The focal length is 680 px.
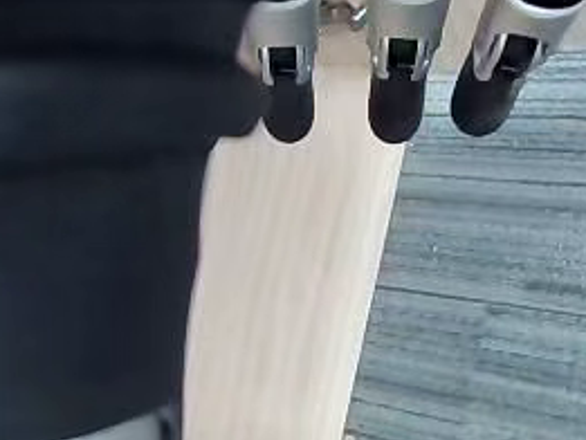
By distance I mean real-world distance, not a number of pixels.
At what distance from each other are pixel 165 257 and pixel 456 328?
0.623 m

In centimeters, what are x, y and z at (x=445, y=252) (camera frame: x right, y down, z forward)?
(15.3, 3.4, 68.1)

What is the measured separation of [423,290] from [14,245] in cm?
64.9

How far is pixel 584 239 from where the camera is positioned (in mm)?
625

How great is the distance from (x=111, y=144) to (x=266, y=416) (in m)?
0.629

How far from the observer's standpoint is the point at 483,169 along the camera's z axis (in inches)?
27.11

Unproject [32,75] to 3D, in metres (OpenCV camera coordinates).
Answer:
(-0.020, -0.011, 0.052)

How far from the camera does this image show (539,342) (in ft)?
2.019

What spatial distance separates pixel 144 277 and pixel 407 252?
2.143 feet

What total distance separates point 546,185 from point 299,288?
0.258 m

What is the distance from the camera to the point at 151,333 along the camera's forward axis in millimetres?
64

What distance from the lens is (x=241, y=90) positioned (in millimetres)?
65

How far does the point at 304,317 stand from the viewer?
66.7 cm

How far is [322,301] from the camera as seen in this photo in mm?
663

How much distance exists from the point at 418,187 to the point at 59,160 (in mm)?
678

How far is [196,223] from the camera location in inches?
2.70

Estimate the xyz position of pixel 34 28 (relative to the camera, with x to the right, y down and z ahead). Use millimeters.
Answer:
(-19, -14, 52)

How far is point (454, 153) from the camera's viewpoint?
0.708 meters
